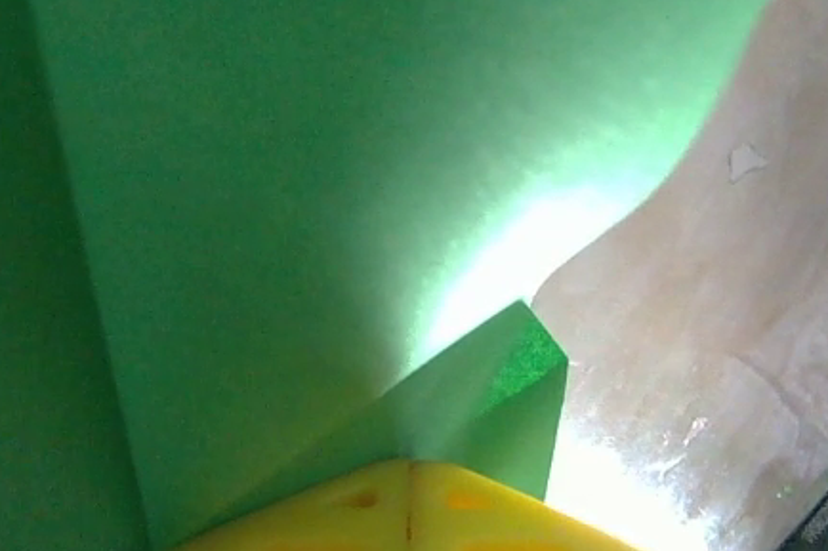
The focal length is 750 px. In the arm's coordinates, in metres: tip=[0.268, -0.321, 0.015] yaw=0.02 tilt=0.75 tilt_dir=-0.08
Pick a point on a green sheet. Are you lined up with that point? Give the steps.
Green sheet: at (386, 23)
Where the gripper would land if it went straight down: (399, 492)
Gap right in the picture: about -0.003 m
Gap up in the picture: about 0.060 m
Picture right, in the arm's axes = (cos(yaw), sin(yaw)) = (cos(0.02), sin(0.02)) = (1.000, 0.020)
Picture up, in the arm's axes = (-sin(yaw), cos(yaw)) = (-0.020, 1.000)
Move = gap right * picture right + gap up * picture up = -0.003 * (1.000, 0.020) + 0.060 * (-0.020, 1.000) = (-0.004, 0.060) m
Target = tip + move = (0.268, -0.321) + (-0.004, 0.060) = (0.264, -0.261) m
Length of the move = sqrt((-0.004)^2 + 0.060^2) = 0.060 m
Lined up (within 0.02 m)? 0.060 >= 0.02, so no
